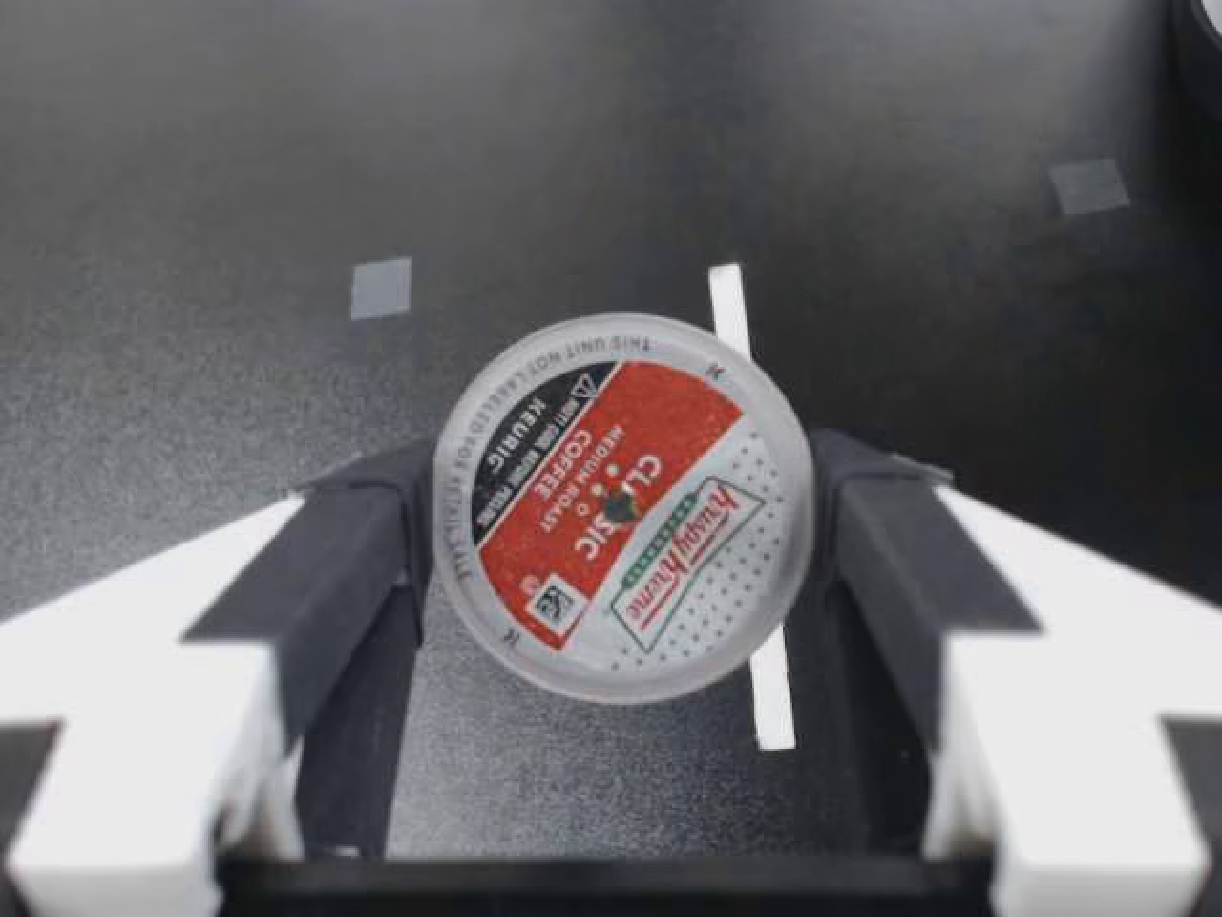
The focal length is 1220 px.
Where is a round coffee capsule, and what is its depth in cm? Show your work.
Position in the image: (625, 472)
Edges: (623, 316), (623, 702)
Apparent size = 702 - 316 = 386 px
Real size: about 3.8 cm
Depth = focal length * real size / apparent size = 1220 * 3.8 / 386 = 12.0 cm
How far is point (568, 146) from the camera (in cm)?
39.6
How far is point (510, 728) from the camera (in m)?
0.304
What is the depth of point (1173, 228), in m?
0.343
